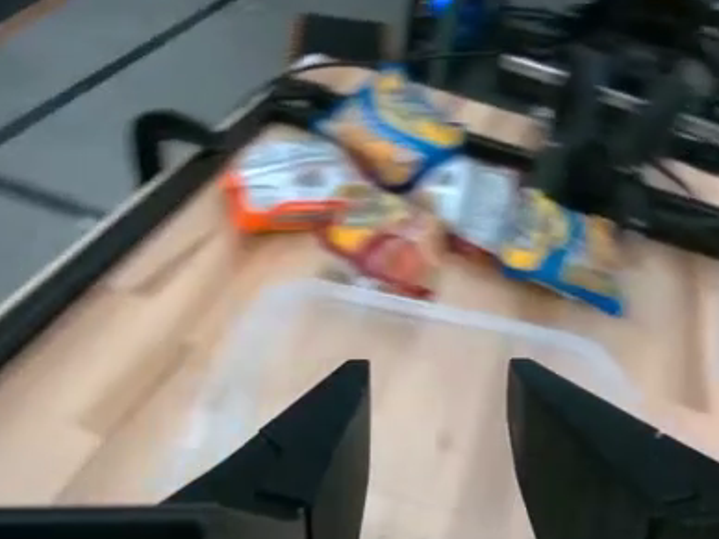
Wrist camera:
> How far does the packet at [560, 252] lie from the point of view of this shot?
Approximately 55.8 cm.
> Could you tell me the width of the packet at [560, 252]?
Looks like 11.3 cm.
